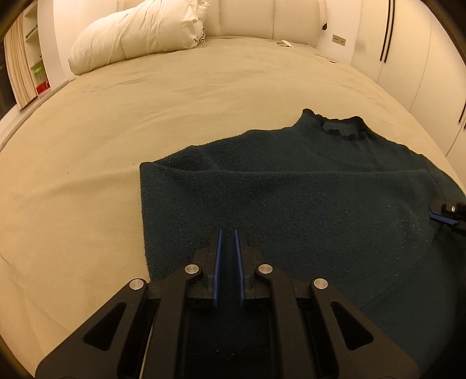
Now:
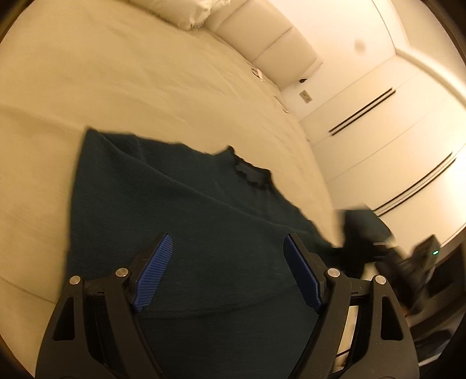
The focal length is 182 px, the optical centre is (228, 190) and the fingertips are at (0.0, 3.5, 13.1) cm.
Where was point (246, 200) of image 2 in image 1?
[353, 160]
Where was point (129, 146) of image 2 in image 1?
[193, 159]
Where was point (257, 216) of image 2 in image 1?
[371, 171]
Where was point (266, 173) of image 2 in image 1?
[357, 120]
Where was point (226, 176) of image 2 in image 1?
[318, 141]
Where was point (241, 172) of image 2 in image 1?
[332, 130]
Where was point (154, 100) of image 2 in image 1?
[200, 108]
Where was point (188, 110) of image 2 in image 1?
[242, 99]
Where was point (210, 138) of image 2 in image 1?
[281, 113]
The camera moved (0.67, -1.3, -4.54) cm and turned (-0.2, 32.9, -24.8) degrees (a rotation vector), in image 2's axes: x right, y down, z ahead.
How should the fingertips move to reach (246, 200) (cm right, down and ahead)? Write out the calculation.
In image 1: (353, 160)
Lens distortion: too large to triangulate
Estimated depth ≈ 27.0 cm
Right of the camera = (x - centre x) · depth / focal length = (246 - 228) · 27.0 / 182 = 2.7 cm
Down from the camera = (y - centre y) · depth / focal length = (200 - 190) · 27.0 / 182 = 1.5 cm
Offset = (right, down, depth) - fingertips = (2.7, 1.5, 27.0) - (0.0, 3.5, 13.1) = (2.7, -2.0, 13.9) cm
Between the fingers? no
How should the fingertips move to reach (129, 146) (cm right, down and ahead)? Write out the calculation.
In image 1: (193, 159)
Lens distortion: too large to triangulate
Estimated depth ≈ 17.3 cm
Right of the camera ≈ -10.8 cm
Down from the camera ≈ -4.8 cm
Offset = (right, down, depth) - fingertips = (-10.8, -4.8, 17.3) - (0.0, 3.5, 13.1) = (-10.8, -8.3, 4.2) cm
Between the fingers? no
